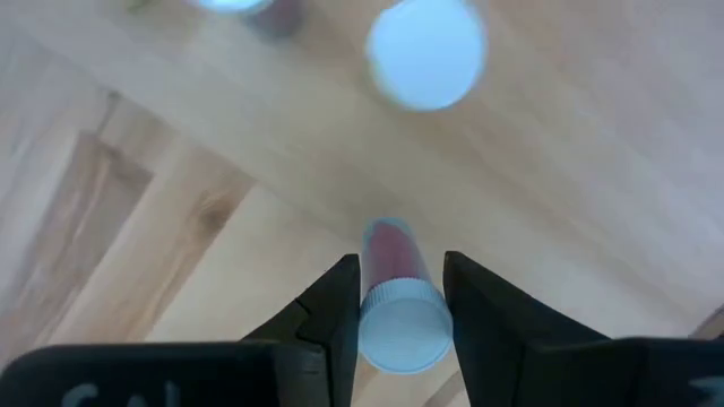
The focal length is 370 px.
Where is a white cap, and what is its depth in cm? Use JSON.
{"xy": [405, 322], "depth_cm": 8.9}
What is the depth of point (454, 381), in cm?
24.6
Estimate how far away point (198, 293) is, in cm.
21.1
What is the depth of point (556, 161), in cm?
16.0
